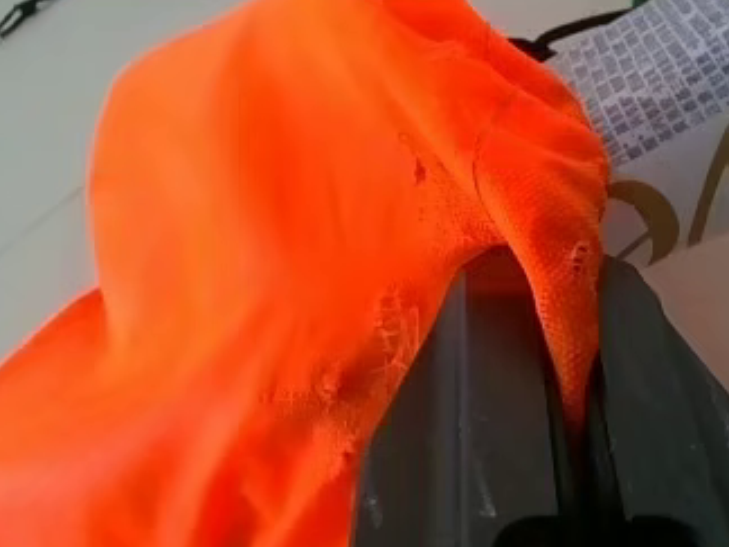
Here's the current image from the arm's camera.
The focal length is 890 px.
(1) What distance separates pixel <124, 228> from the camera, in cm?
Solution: Approximately 17.6 centimetres
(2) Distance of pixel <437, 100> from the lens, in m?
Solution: Approximately 0.100 metres
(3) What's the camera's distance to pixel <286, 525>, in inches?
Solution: Approximately 4.7 inches
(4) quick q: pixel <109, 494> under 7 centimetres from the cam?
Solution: No
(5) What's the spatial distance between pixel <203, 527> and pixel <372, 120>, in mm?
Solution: Approximately 65 millimetres
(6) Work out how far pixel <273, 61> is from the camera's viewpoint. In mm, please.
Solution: Approximately 132 millimetres
